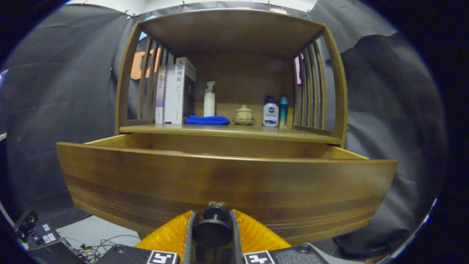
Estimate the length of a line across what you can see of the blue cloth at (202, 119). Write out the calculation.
Physical span ≈ 14.5 cm
Endpoints: (186, 119), (229, 120)
Span in pixels = sqrt((229 - 186)^2 + (120 - 119)^2) = 43 px
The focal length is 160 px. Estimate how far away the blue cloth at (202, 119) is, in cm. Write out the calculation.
Depth = focal length * physical span / span in pixels = 160 * 14.5 / 43 = 54.0 cm
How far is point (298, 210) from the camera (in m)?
0.136
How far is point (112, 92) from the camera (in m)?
0.876
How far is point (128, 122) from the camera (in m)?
0.377
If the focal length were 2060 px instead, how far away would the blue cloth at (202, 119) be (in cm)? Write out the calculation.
Depth = focal length * physical span / span in pixels = 2060 * 14.5 / 43 = 694.7 cm
